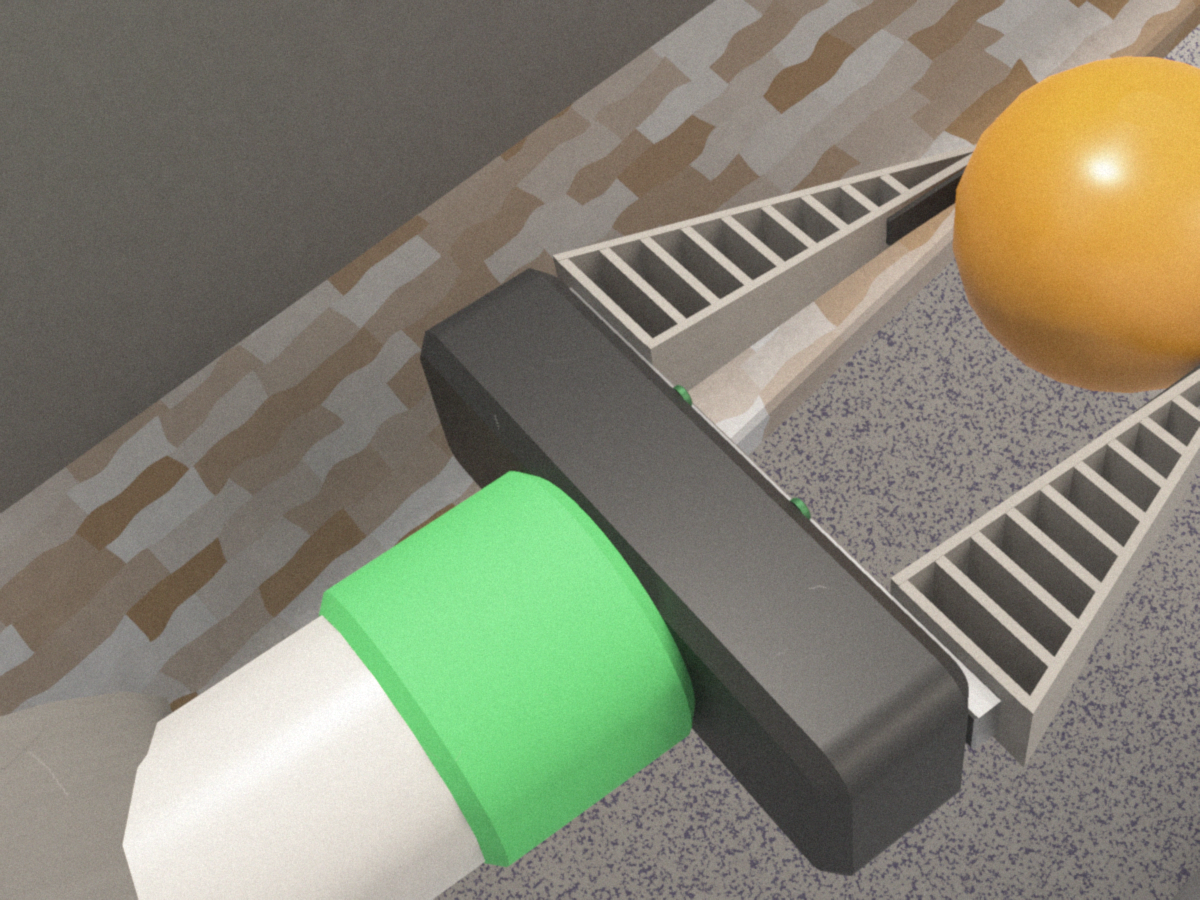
- camera proximity the surface at [461, 485] vs the surface at [459, 668]: the surface at [459, 668]
- camera proximity the surface at [1158, 184] vs the surface at [903, 280]: the surface at [1158, 184]
- depth of the surface at [526, 282]: 32.7 centimeters
- viewer distance to the surface at [546, 332]: 31.9 centimeters
- the surface at [459, 668] → the surface at [526, 282] length: 9.0 centimeters
- the surface at [1167, 335] range from camera: 31.4 centimeters
- the surface at [1158, 184] to the surface at [546, 332] dist: 11.6 centimeters
